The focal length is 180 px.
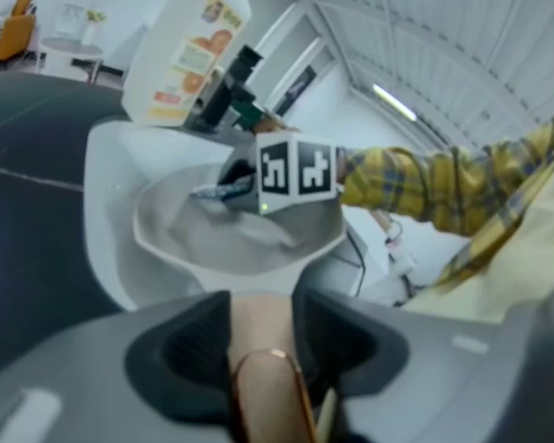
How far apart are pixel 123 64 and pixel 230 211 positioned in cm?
291.2

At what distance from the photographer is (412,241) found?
343.5cm

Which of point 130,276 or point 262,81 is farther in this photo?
point 262,81

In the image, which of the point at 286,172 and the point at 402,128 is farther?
the point at 402,128

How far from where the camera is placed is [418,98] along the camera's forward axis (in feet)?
8.470

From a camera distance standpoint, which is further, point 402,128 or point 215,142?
point 402,128

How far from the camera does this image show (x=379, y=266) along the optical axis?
1190mm

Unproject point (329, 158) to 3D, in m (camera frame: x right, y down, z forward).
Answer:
(0.056, -0.065, 0.178)

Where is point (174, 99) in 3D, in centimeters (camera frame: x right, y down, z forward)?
(-14.6, -17.3, 19.8)

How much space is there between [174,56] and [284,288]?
27.8 cm

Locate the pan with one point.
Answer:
(229, 238)

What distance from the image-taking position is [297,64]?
2.924 meters

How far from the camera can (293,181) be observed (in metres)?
0.158

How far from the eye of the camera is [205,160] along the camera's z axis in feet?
1.149

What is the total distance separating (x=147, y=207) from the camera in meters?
0.221

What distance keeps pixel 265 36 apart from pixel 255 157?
365.3 centimetres

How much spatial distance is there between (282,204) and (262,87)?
399.1 cm

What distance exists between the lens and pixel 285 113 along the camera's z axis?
389.0 cm
